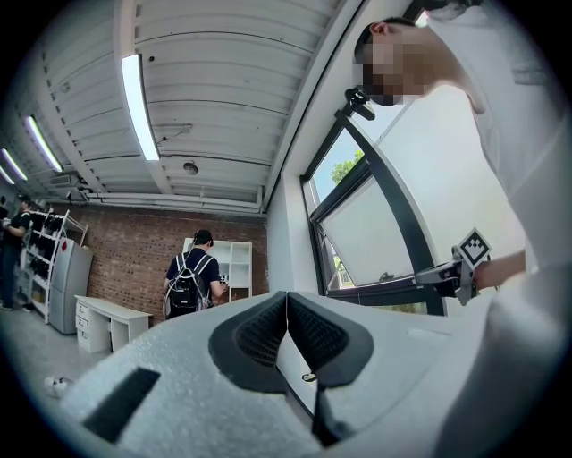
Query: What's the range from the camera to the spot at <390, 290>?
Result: about 57.9 centimetres
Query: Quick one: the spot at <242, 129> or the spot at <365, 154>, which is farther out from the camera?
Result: the spot at <242, 129>
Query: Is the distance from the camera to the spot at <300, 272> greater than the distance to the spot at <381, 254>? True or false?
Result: true
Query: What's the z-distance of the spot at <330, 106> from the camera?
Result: about 101.5 centimetres
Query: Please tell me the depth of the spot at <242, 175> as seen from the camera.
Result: about 210.4 centimetres
